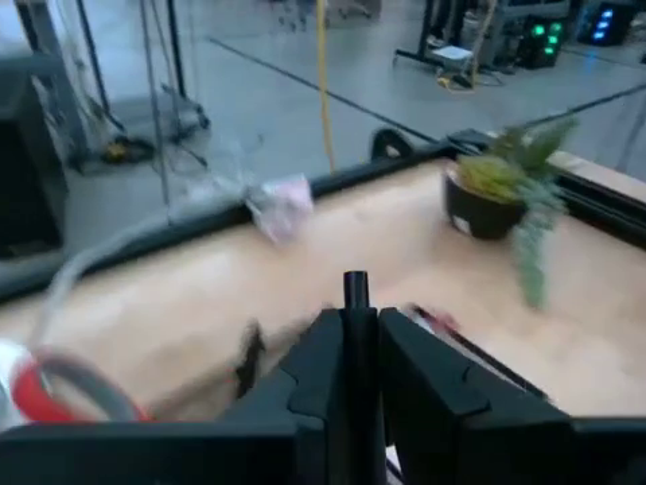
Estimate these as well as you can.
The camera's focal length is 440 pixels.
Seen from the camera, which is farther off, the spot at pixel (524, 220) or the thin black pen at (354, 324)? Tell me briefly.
I'd go with the spot at pixel (524, 220).

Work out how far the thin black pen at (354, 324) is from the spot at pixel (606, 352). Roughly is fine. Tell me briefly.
Just about 13 in.

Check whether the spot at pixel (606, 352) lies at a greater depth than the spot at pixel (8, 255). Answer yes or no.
No.

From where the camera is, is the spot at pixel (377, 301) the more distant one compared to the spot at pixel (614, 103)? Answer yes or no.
No.

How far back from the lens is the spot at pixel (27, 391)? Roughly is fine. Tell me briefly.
It's 6 in away.

